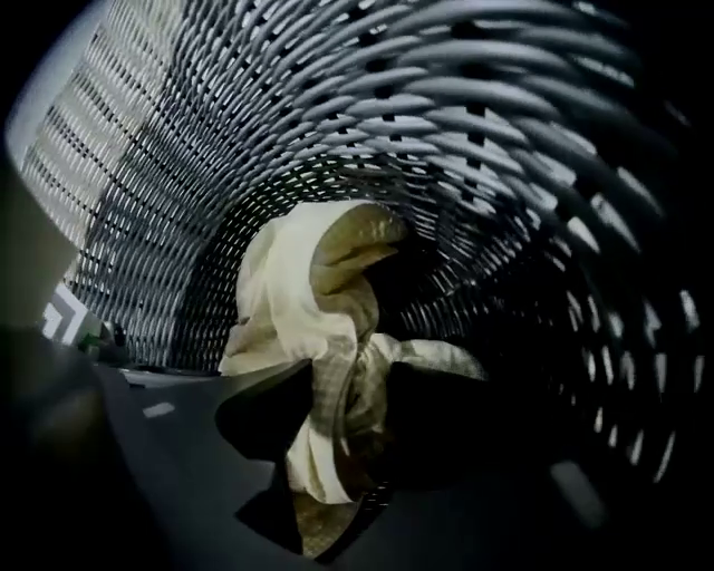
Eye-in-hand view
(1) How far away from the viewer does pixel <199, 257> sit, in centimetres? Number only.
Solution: 14.9
